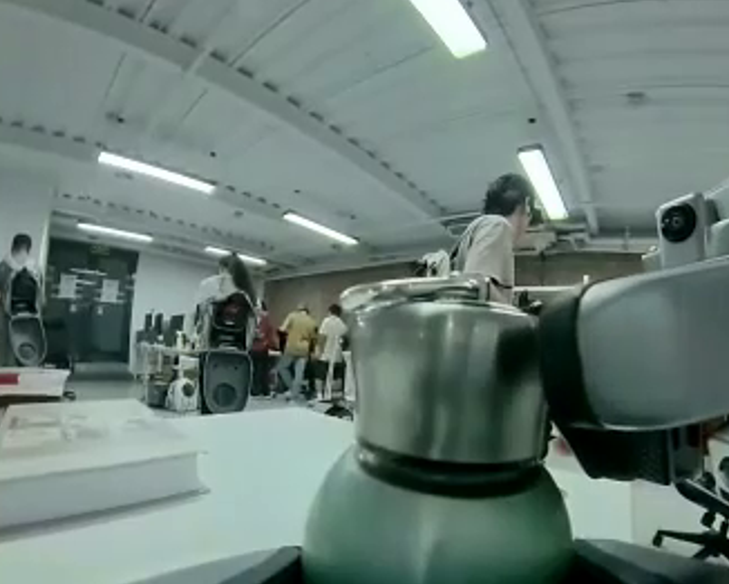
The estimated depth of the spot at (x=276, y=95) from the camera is 2764 millimetres.
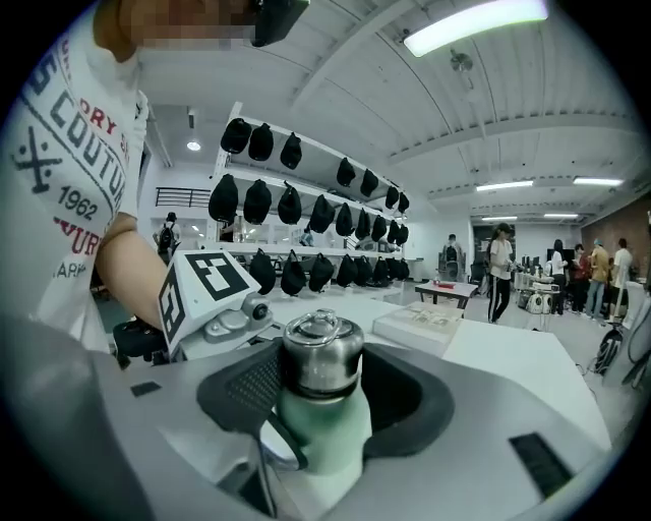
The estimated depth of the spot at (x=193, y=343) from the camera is 88 millimetres.
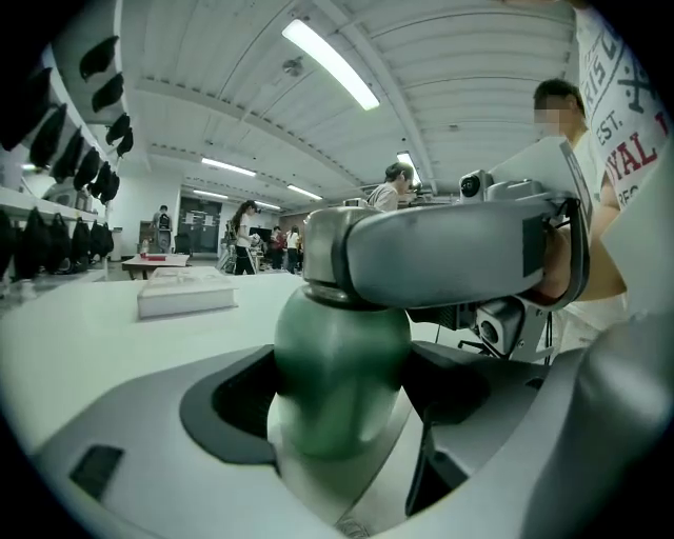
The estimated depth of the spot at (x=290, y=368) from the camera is 81 millimetres.
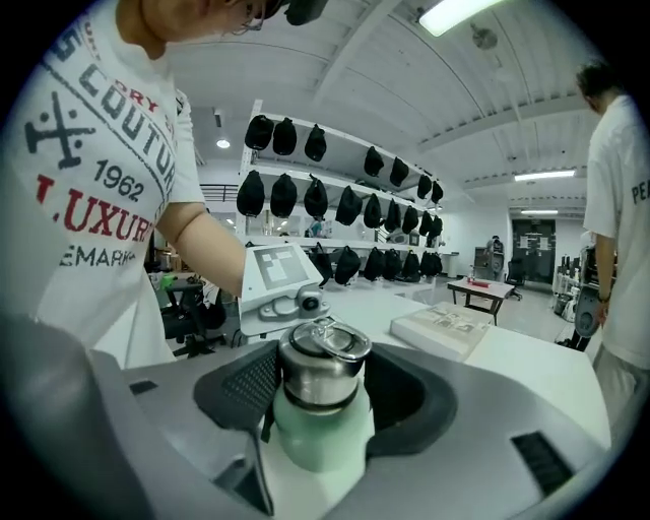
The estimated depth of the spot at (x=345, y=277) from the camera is 1032 millimetres.
